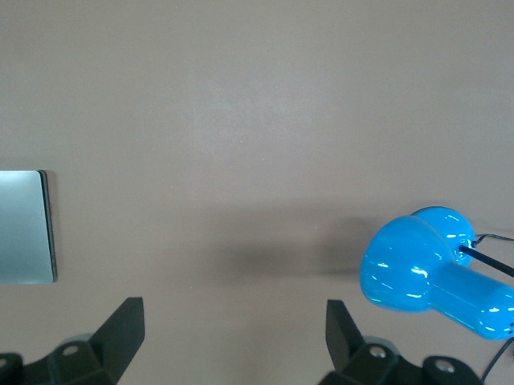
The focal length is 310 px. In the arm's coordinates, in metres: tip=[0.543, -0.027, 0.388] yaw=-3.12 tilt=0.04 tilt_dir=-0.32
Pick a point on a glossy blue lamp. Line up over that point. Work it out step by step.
Glossy blue lamp: at (437, 273)
Going straight down, the gripper lands at: (258, 204)
Error right in the image ≈ 0.184 m
Error up in the image ≈ -0.037 m
Image right, in the arm's axes = (cos(yaw), sin(yaw)) = (cos(-3.12), sin(-3.12)) = (-1.000, -0.022)
Image up, in the arm's axes = (-sin(yaw), cos(yaw)) = (0.022, -1.000)
Move = error right × image right + error up × image up = 0.184 × (-1.000, -0.022) + (-0.037) × (0.022, -1.000) = (-0.185, 0.033) m
Target = tip + move = (0.543, -0.027) + (-0.185, 0.033) = (0.358, 0.006) m
Distance to move = √((-0.185)² + 0.033²) = 0.188 m
Lined up already (within 0.02 m)? 0.188 ≥ 0.02, so no
